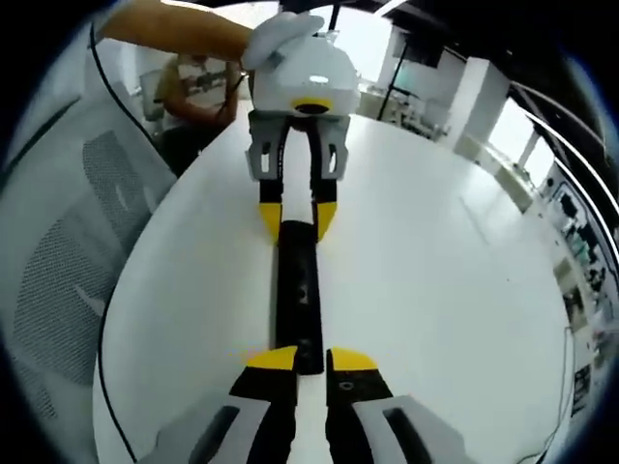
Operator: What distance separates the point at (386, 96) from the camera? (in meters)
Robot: roughly 1.371m
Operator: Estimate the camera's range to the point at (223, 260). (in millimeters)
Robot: roughly 195mm
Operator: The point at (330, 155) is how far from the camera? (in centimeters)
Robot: roughly 17.3cm
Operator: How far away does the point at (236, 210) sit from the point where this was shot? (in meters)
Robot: roughly 0.238m
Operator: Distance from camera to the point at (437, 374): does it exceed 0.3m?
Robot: no
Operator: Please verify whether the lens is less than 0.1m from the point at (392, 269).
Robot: no
